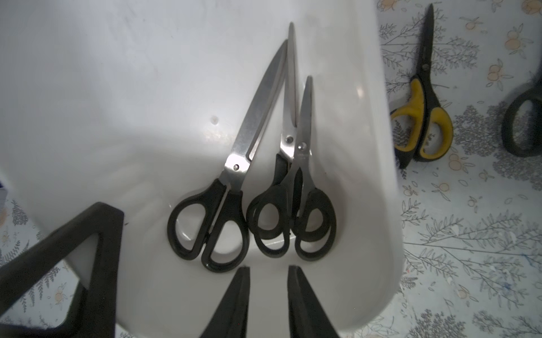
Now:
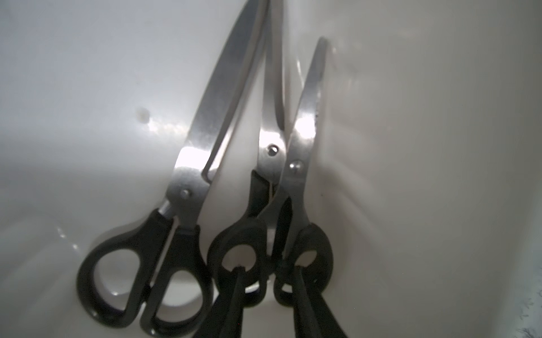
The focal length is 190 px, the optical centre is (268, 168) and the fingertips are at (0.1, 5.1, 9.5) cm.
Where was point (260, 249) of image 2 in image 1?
[282, 209]
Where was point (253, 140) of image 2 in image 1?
[277, 134]
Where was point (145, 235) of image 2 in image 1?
[209, 194]
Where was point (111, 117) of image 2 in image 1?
[195, 120]
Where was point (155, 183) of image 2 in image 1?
[218, 163]
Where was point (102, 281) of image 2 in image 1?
[179, 230]
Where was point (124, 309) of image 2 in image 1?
[191, 249]
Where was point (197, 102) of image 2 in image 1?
[245, 112]
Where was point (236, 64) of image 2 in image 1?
[268, 89]
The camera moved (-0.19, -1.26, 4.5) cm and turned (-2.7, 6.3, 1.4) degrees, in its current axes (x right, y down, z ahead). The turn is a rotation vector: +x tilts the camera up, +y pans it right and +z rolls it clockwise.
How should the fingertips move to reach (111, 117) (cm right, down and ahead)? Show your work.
Match in image 1: (195, 120)
Lens distortion: small
Without the rotation = (195, 120) rotated by (2.7, -6.3, -1.4) degrees = (167, 110)
Shift in x = 167 - 111 = 56 px
Pixels from centre = 167 - 268 = -101 px
Depth = (focal length * move right - pixels from centre * move ahead) / shift = (190 * (-0.19) - (-101) * 4.5) / 56 = (-36.1 - (-454.5)) / 56 = 418.4 / 56 = 7.5 cm
Right of the camera = (x - centre x) * depth / focal length = (111 - 268) * 7.5 / 190 = -6.2 cm
Down from the camera = (y - centre y) * depth / focal length = (117 - 168) * 7.5 / 190 = -2.0 cm
Offset = (right, down, depth) - fingertips = (-6.2, -2.0, 7.5) - (0.1, 5.1, 9.5) = (-6.3, -7.1, -2.0) cm
Between the fingers? no
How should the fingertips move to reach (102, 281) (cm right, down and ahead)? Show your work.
Match in image 1: (179, 230)
Lens distortion: small
Without the rotation = (179, 230) rotated by (2.7, -6.3, -1.4) degrees = (155, 226)
Shift in y = 226 - 281 = -55 px
Pixels from centre = 226 - 168 = 58 px
Depth = (focal length * move down - pixels from centre * move ahead) / shift = (190 * (-1.26) - 58 * 4.5) / (-55) = (-239.4 - 261) / (-55) = -500.4 / (-55) = 9.1 cm
Right of the camera ~ -8.0 cm
Down from the camera ~ 5.0 cm
Offset = (right, down, depth) - fingertips = (-8.0, 5.0, 9.1) - (0.1, 5.1, 9.5) = (-8.1, -0.1, -0.4) cm
Between the fingers? no
